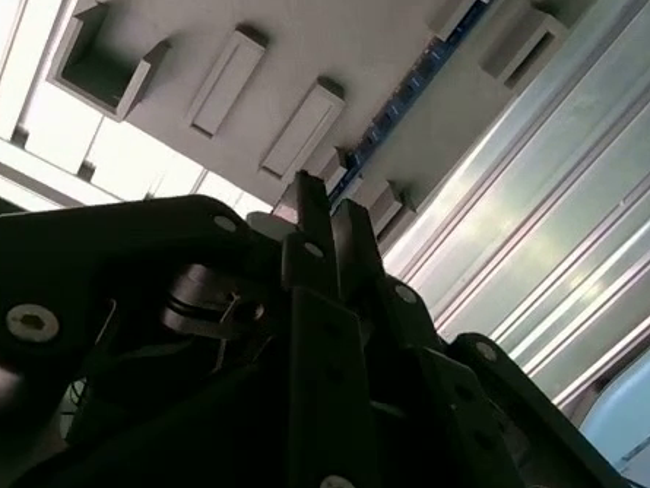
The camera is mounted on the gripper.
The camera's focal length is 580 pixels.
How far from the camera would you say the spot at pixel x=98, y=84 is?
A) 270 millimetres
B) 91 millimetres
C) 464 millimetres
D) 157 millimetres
A
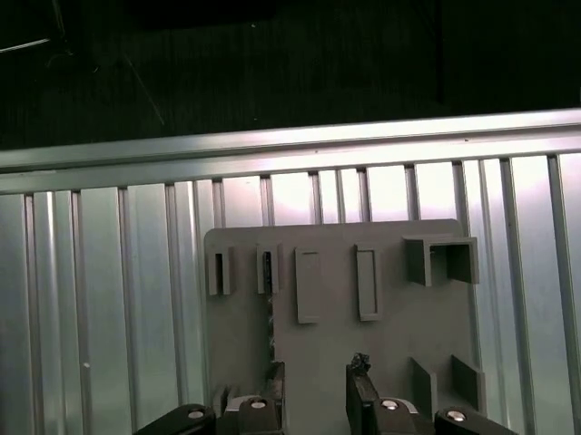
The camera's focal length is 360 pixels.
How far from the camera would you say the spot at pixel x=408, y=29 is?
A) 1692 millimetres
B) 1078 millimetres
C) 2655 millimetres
B
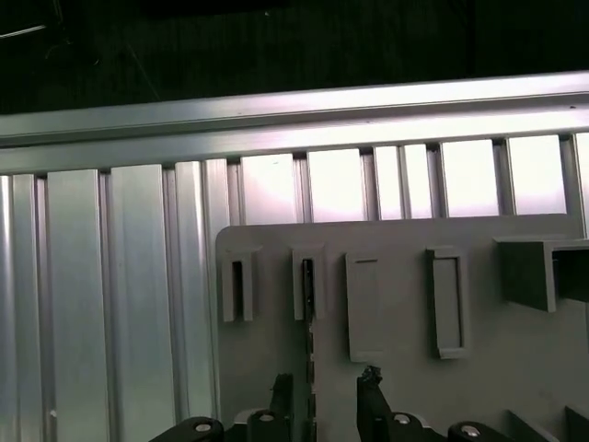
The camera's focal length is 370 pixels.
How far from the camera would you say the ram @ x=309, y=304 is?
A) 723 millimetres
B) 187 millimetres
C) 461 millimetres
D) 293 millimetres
B
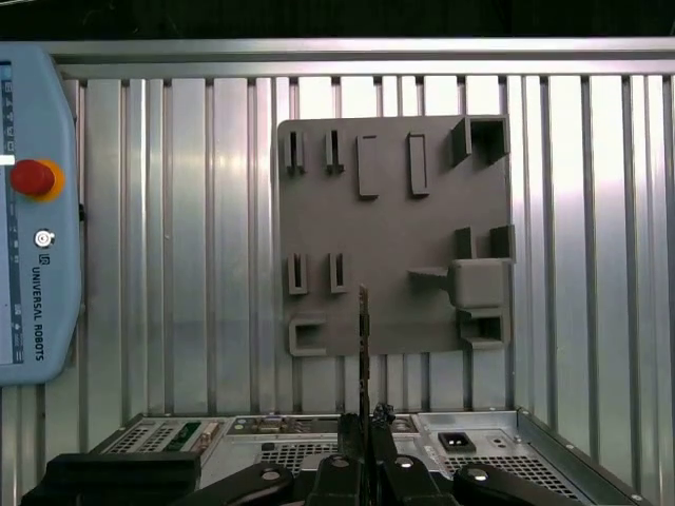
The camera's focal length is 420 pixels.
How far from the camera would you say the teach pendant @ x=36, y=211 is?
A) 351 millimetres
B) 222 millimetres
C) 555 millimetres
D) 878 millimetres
A
